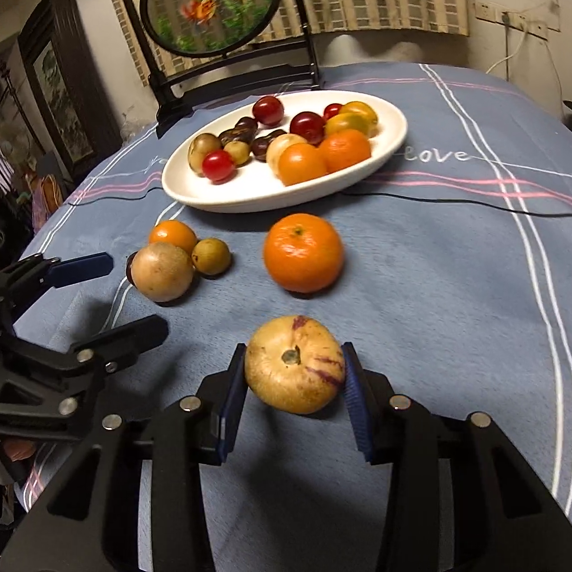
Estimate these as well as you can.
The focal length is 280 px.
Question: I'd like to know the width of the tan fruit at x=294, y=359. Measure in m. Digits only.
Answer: 0.038

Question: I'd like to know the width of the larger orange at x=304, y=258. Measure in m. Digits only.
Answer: 0.043

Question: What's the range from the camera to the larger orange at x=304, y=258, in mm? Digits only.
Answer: 140

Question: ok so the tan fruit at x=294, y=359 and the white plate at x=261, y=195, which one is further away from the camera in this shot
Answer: white plate

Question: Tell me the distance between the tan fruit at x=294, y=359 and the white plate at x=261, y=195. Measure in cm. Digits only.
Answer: 11.6

